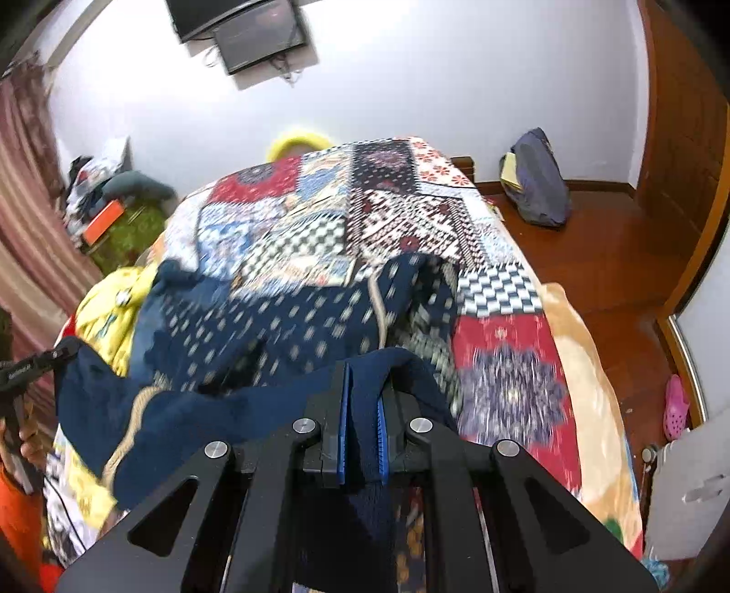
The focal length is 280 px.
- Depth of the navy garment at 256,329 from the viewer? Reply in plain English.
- The scene depth at the navy garment at 256,329 is 289 mm.
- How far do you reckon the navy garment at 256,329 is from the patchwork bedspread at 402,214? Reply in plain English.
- The vector from the navy garment at 256,329 to the patchwork bedspread at 402,214 has a length of 332 mm.
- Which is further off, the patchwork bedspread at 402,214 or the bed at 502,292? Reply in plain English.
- Between the patchwork bedspread at 402,214 and the bed at 502,292, the greater distance from the camera belongs to the patchwork bedspread.
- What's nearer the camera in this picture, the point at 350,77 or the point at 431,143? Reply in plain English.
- Looking at the point at 350,77 and the point at 431,143, the camera sits closer to the point at 350,77.
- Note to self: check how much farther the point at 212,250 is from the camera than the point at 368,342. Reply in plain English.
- The difference in camera distance, the point at 212,250 minus the point at 368,342, is 304 mm.
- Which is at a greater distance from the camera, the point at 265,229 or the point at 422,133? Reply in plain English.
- Comparing how far the point at 265,229 and the point at 422,133 are from the camera, the farther is the point at 422,133.
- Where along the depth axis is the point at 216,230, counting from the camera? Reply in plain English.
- In camera coordinates, the point at 216,230 has a depth of 556 mm.
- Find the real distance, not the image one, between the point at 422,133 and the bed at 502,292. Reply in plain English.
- Between the point at 422,133 and the bed at 502,292, the distance is 1158 mm.
